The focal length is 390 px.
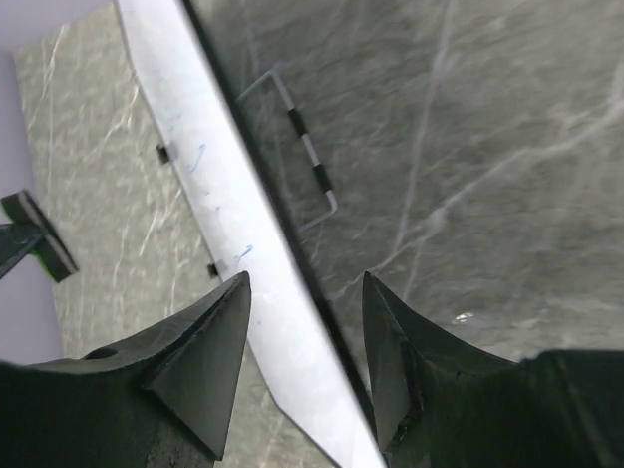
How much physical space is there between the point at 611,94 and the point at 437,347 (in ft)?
0.83

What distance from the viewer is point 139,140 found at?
20.48 inches

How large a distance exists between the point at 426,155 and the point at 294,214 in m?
0.14

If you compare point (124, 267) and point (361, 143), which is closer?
point (361, 143)

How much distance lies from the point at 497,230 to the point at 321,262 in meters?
0.17

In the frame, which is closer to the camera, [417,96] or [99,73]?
[417,96]

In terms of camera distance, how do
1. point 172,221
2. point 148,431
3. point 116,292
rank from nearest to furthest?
point 148,431
point 172,221
point 116,292

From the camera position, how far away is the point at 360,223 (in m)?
0.36

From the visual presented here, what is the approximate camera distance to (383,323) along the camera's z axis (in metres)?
0.10

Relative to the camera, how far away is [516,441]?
0.04 m

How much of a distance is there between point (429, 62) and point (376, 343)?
0.846 feet

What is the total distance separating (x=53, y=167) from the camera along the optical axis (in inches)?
26.33

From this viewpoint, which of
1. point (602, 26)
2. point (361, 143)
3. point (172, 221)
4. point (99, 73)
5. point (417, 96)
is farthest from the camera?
point (99, 73)

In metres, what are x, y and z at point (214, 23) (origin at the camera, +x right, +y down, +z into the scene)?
(-0.103, -0.223, 0.414)

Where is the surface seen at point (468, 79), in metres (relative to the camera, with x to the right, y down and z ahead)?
(0.115, -0.114, 0.286)

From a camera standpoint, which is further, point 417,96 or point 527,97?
point 417,96

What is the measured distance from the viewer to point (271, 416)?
1.525 feet

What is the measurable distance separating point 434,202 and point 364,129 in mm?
87

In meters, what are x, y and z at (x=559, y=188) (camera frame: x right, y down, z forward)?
(0.171, -0.032, 0.264)

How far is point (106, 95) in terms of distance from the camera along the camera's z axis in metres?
0.55

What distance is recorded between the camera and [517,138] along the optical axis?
0.27 m

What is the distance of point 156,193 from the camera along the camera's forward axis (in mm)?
518

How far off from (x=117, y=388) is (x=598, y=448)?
0.05 meters
